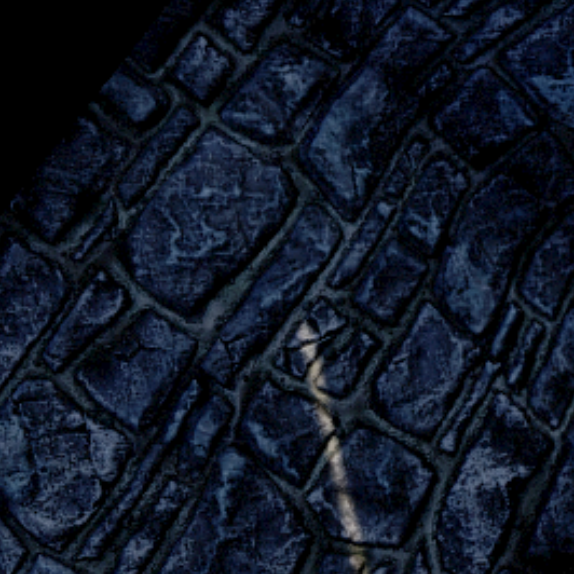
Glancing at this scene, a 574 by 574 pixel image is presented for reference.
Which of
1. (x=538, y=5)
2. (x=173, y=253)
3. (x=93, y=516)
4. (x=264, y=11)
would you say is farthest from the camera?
(x=264, y=11)

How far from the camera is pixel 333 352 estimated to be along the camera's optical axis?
4686 millimetres

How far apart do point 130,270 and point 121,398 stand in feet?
2.61

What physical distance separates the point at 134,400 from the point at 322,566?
156 cm

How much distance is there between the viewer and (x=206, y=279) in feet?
14.5

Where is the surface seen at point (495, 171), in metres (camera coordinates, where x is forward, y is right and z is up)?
(5.64, 1.46, 0.80)

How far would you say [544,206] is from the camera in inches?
226

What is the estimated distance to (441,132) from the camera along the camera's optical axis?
5519 millimetres

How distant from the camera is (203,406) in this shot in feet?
13.6

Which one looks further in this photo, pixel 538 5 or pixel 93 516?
pixel 538 5

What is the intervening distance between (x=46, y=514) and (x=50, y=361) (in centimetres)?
87

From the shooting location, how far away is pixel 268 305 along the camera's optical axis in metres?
4.56

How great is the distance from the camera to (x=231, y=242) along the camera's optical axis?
457cm

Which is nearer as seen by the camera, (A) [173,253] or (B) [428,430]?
(A) [173,253]

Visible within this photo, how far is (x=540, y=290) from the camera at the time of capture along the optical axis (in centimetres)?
566

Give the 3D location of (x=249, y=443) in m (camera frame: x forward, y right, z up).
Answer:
(4.22, -0.25, -0.98)

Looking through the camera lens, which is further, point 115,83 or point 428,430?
point 428,430

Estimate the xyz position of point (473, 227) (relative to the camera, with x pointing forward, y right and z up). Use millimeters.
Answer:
(5535, 1302, 393)

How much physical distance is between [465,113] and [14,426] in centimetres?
383

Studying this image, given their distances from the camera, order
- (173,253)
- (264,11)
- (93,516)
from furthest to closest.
1. (264,11)
2. (173,253)
3. (93,516)

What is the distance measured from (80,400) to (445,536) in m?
2.58

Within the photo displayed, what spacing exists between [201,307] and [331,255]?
1.04m

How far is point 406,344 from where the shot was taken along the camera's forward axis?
16.3 ft
